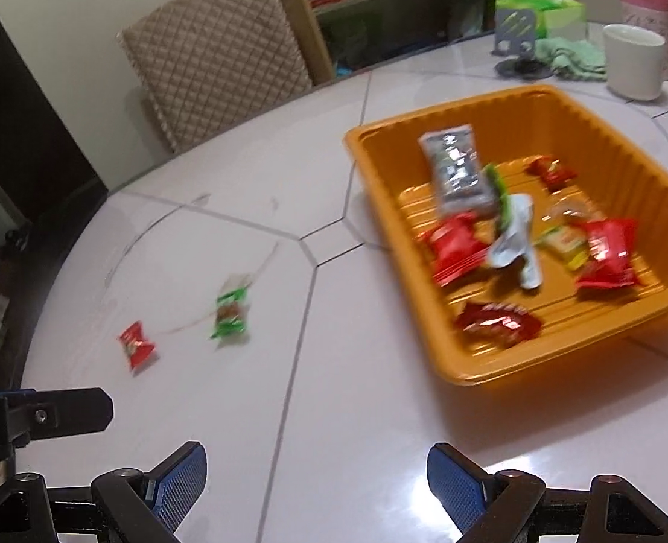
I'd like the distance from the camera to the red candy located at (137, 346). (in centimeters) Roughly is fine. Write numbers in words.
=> Thirty-five centimetres
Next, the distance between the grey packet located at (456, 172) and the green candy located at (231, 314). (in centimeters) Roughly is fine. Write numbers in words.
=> Twenty-two centimetres
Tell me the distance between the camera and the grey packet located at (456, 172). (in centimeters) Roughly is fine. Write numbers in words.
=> Thirty-six centimetres
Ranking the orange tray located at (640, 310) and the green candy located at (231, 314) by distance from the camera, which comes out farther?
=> The green candy
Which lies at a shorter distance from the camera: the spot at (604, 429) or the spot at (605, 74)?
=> The spot at (604, 429)
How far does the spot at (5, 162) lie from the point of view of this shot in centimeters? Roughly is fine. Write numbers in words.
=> Two hundred forty-three centimetres
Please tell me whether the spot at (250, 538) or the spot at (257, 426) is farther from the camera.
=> The spot at (257, 426)
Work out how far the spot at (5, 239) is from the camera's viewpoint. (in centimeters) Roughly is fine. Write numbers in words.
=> Two hundred forty-nine centimetres
